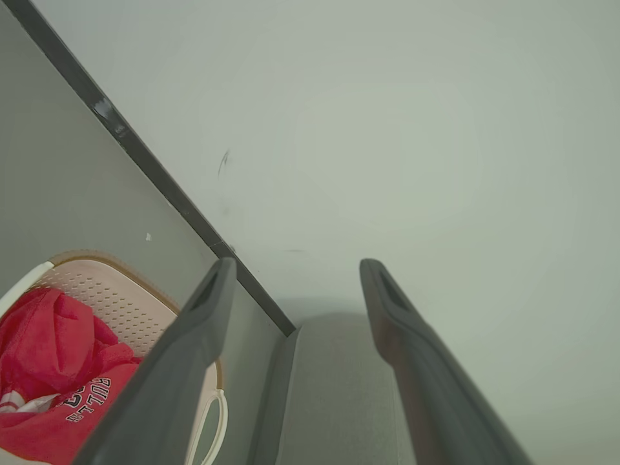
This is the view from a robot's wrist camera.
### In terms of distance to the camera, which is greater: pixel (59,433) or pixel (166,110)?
pixel (166,110)

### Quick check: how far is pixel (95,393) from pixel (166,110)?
47.3 cm

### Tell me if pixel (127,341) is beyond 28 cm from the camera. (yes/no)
yes

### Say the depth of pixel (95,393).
34.6 cm

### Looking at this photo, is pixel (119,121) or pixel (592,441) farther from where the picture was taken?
pixel (592,441)

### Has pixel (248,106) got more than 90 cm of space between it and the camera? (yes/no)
no

